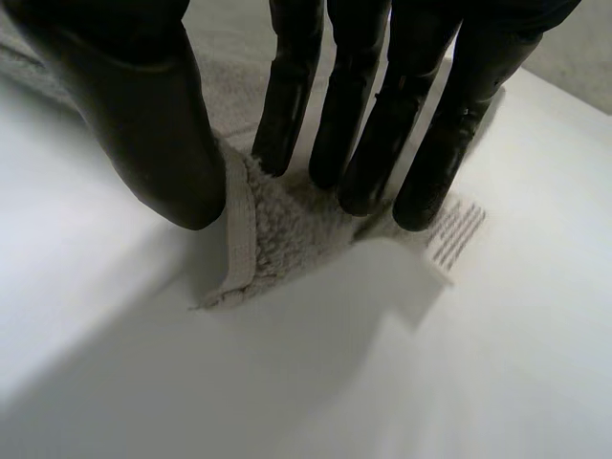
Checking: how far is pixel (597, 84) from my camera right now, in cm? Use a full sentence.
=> Pixel (597, 84) sits 52.2 cm from the camera.
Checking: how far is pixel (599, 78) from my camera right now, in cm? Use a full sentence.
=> Pixel (599, 78) sits 51.8 cm from the camera.
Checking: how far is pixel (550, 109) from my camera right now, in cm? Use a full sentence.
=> Pixel (550, 109) sits 47.9 cm from the camera.
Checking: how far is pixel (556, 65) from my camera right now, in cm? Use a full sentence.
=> Pixel (556, 65) sits 53.4 cm from the camera.
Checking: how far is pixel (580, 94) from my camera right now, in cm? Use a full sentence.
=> Pixel (580, 94) sits 53.5 cm from the camera.
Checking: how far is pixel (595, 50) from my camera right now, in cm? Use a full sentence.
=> Pixel (595, 50) sits 50.5 cm from the camera.
